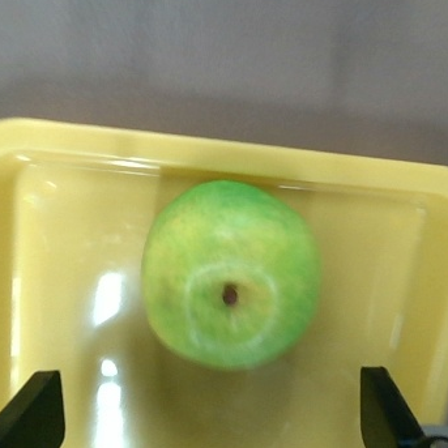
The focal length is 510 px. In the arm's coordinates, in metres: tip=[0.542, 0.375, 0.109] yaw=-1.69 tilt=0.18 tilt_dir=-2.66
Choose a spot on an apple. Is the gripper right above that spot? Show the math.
Apple: pixel (231, 291)
Spot straight below the gripper: (207, 312)
Gap right in the picture: about 0.010 m
Gap up in the picture: about 0.008 m
Picture right, in the arm's axes = (cos(yaw), sin(yaw)) = (cos(-1.69), sin(-1.69)) = (-0.119, -0.993)
Picture up, in the arm's axes = (-sin(yaw), cos(yaw)) = (0.993, -0.119)
Move = gap right * picture right + gap up * picture up = 0.010 * (-0.119, -0.993) + 0.008 * (0.993, -0.119) = (0.007, -0.011) m
Goal = tip + move = (0.542, 0.375) + (0.007, -0.011) = (0.549, 0.364) m
Distance to move = sqrt(0.007^2 + (-0.011)^2) = 0.013 m
Lined up (within 0.02 m)? 0.013 < 0.02, so yes
